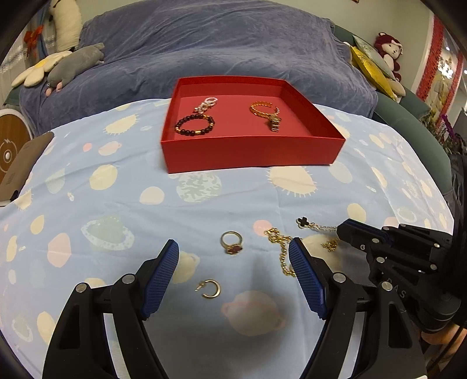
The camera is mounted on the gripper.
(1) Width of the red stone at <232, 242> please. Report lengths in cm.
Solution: Best guess: 2.1 centimeters.
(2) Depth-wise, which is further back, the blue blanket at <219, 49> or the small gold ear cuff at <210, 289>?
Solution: Looks like the blue blanket.
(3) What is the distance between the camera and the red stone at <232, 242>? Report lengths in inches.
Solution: 6.5 inches, roughly.
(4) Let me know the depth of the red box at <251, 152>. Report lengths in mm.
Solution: I'd say 205 millimeters.
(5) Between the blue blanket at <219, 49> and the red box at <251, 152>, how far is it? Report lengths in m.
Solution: Around 0.894 meters, point to point.
